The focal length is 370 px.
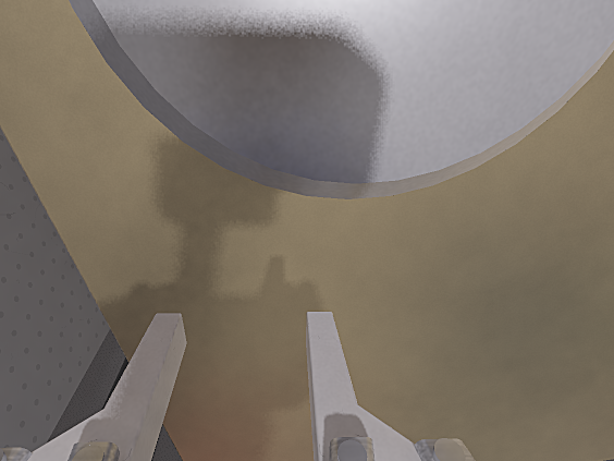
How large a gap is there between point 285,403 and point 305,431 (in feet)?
0.10

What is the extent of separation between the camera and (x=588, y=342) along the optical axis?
23.0cm

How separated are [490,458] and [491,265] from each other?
0.563 feet

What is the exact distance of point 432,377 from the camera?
0.23m

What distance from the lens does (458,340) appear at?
22.1 cm

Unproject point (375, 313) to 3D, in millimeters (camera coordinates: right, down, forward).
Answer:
(37, 45, 206)

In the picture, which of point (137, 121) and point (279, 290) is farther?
point (279, 290)

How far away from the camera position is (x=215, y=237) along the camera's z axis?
176 millimetres

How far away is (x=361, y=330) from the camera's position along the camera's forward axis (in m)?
0.21

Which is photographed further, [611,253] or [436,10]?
[611,253]

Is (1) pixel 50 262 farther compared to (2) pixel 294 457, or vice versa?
(1) pixel 50 262

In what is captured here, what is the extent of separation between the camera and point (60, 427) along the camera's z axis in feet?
5.24

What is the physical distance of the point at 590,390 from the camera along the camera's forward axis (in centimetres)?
25.1

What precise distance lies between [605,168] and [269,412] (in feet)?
0.74

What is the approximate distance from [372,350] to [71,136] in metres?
0.19

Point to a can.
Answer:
(353,59)

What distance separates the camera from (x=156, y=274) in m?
0.18

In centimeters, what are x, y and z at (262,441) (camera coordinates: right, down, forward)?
(-3.0, 14.1, 25.1)
